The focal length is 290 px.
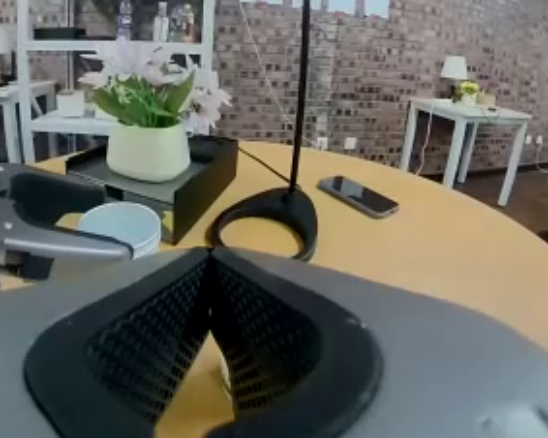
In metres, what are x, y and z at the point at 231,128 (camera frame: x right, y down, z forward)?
(-0.287, -0.612, 1.947)

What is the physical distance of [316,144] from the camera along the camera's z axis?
2142 mm

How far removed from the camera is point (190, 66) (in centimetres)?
39.0

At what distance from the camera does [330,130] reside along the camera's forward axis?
2.108m

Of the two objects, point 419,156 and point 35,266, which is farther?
point 419,156

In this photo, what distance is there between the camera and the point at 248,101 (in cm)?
186.5

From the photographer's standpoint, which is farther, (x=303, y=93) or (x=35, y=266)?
(x=303, y=93)

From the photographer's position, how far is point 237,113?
1.894 metres

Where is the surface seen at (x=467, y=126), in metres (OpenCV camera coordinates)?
(1.782, -0.688, 2.417)

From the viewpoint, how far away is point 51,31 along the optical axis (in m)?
0.929

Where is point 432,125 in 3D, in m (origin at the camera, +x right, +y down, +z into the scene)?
(1.357, -0.689, 2.298)

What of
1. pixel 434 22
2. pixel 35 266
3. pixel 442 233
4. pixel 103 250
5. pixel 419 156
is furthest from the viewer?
pixel 419 156

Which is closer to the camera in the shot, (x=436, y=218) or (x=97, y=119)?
(x=436, y=218)

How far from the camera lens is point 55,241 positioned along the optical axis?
0.526 feet

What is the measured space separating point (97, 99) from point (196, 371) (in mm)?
342

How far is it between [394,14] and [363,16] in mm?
270

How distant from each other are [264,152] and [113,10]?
158.1 centimetres

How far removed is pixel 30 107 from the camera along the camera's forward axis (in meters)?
1.058

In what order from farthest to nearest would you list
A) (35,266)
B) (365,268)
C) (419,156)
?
1. (419,156)
2. (365,268)
3. (35,266)

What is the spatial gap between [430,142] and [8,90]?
3113 millimetres

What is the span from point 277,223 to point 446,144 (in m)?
2.560

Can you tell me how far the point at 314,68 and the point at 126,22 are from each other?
4.241ft

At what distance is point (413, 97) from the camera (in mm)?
2129
